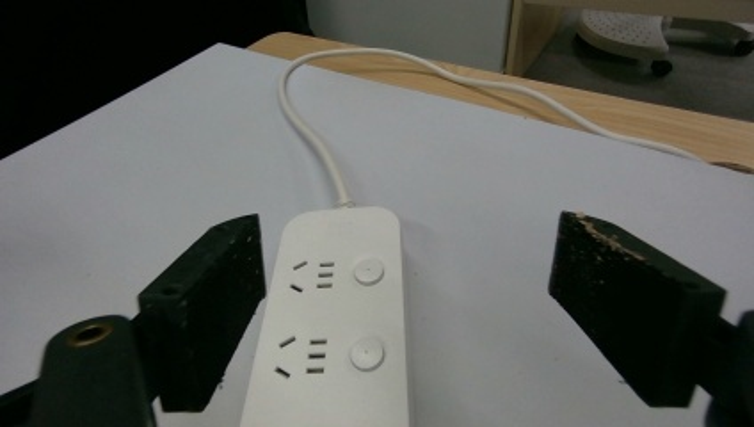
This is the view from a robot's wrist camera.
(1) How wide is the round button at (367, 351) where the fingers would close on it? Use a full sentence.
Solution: The true width of the round button at (367, 351) is 0.014 m.
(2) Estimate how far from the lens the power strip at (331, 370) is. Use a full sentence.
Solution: Seen from the camera, the power strip at (331, 370) lies at a depth of 0.161 m.
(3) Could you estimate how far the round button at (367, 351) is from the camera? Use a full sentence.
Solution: The z-distance from the camera to the round button at (367, 351) is 0.163 m.
